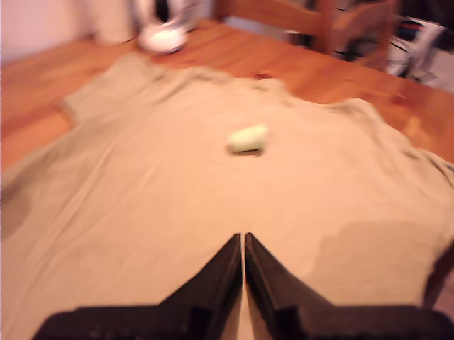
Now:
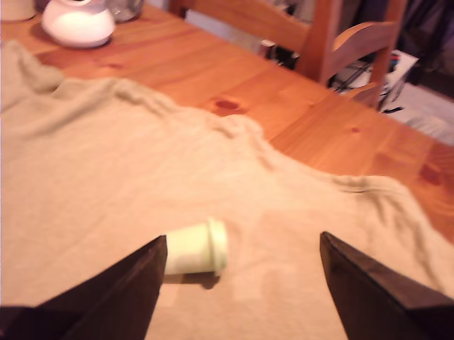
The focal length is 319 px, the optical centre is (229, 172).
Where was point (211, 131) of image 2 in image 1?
[252, 89]
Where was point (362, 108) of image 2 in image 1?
[357, 66]
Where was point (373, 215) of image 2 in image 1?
[349, 120]
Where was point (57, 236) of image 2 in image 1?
[184, 140]
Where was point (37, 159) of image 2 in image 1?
[164, 111]
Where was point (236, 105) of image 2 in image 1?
[267, 75]
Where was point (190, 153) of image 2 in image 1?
[242, 101]
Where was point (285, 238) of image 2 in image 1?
[297, 135]
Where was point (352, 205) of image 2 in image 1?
[338, 118]
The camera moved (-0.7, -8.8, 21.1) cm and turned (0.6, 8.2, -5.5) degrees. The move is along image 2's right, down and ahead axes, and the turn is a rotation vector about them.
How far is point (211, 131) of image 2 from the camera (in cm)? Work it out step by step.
Same point in image 1: (252, 89)
Lens distortion: small
With the camera's turn undone = (252, 89) rotated by (-0.6, -8.2, 5.5) degrees = (214, 93)
Shift in y = 93 − 131 = -38 px
Pixels from centre = 93 − 172 = -79 px
Depth = (focal length × move down − pixels from centre × move ahead) ÷ shift = (319 × (-8.8) − (-79) × 21.1) ÷ (-38) = (-2807.2 − (-1666.9)) ÷ (-38) = -1140.3 ÷ (-38) = 30.0 cm
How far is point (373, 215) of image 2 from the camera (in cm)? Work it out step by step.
Same point in image 1: (349, 120)
Lens distortion: small
With the camera's turn undone = (349, 120) rotated by (-0.6, -8.2, 5.5) degrees = (303, 135)
Shift in y = 135 − 215 = -80 px
Pixels from centre = 135 − 172 = -37 px
Depth = (focal length × move down − pixels from centre × move ahead) ÷ shift = (319 × (-8.8) − (-37) × 21.1) ÷ (-80) = (-2807.2 − (-780.7)) ÷ (-80) = -2026.5 ÷ (-80) = 25.3 cm
